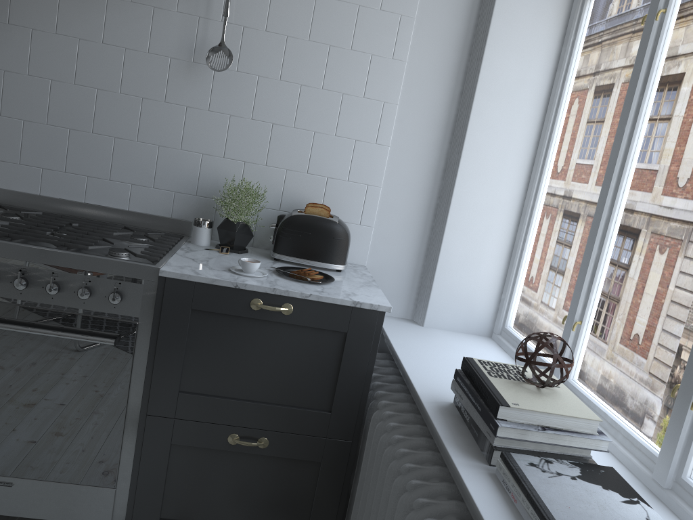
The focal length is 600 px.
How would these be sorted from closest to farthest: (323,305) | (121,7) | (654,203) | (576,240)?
1. (654,203)
2. (323,305)
3. (576,240)
4. (121,7)

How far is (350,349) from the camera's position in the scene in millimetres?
1924

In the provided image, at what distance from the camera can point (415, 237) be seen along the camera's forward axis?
251cm

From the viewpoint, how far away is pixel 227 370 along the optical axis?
1.91m

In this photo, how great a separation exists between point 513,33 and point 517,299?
1.04 meters

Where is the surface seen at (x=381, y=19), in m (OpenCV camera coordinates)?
(0.13, -0.93, 2.32)

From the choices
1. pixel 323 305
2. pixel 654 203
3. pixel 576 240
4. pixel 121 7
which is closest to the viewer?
pixel 654 203

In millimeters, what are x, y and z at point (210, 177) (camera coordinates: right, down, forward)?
(-540, -325, 2375)

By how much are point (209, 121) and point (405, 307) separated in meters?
1.10

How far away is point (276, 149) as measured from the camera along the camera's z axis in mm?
2380

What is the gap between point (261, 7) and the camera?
2270 millimetres

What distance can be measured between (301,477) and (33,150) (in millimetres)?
1572

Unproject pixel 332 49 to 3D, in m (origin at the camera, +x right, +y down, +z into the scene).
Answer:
(-0.05, -0.82, 2.33)

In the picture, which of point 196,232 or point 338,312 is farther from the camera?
point 196,232

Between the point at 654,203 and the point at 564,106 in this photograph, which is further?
the point at 564,106

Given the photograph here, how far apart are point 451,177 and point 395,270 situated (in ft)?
1.47

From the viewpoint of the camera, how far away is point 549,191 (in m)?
2.32

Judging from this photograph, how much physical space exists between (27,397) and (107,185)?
868 mm

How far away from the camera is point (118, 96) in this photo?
2283 millimetres

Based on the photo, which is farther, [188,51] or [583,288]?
[188,51]

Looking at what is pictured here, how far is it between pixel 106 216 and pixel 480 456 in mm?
1679

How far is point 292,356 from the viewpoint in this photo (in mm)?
1920

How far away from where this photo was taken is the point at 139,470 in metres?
1.93
